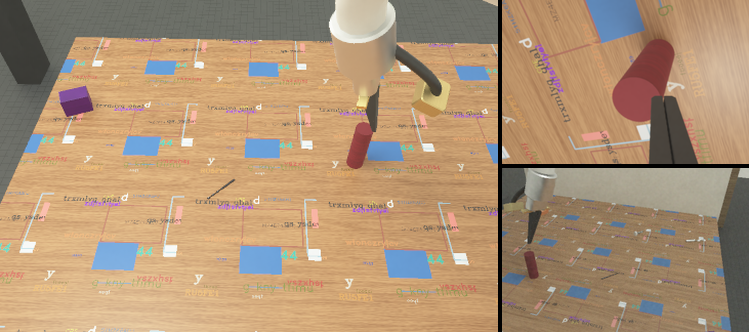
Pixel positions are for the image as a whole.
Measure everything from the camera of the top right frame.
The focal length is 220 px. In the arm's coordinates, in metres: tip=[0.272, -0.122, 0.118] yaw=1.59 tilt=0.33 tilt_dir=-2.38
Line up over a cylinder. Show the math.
Cylinder: at (644, 81)
Spot straight below the gripper: (679, 39)
Gap right in the image ~ -0.013 m
Gap up in the image ~ -0.002 m
Image right, in the arm's axes = (cos(yaw), sin(yaw)) = (cos(1.59), sin(1.59)) = (-0.019, 1.000)
Image up, in the arm's axes = (-sin(yaw), cos(yaw)) = (-1.000, -0.019)
Move = gap right * image right + gap up * image up = -0.013 * (-0.019, 1.000) + (-0.002) * (-1.000, -0.019) = (0.002, -0.013) m
New position = tip + move = (0.272, -0.122) + (0.002, -0.013) = (0.274, -0.135) m
Distance to move = sqrt(0.002**2 + (-0.013)**2) = 0.013 m
Lined up before the move (within 0.02 m)? 0.013 < 0.02, so yes
